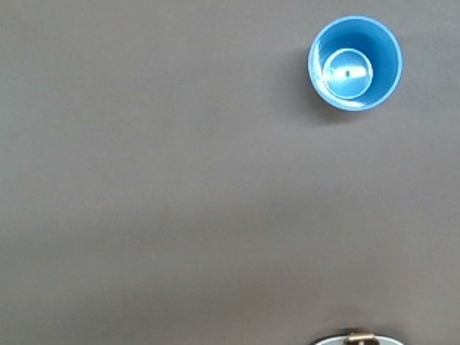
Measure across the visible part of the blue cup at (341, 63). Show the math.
True span ≈ 8.6 cm
Edge pixels: (308, 63), (401, 63)
Span in pixels = 401 - 308 = 93 px
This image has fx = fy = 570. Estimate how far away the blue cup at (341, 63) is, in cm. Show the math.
Distance from the camera = focal length · true span / span in pixels = 570 · 8.6 / 93 = 52.7 cm
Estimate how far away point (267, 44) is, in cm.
61.0
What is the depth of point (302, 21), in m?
0.61
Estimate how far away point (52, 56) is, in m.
0.61
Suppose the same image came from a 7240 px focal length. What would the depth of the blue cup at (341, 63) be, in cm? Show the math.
Distance from the camera = focal length · true span / span in pixels = 7240 · 8.6 / 93 = 669.5 cm
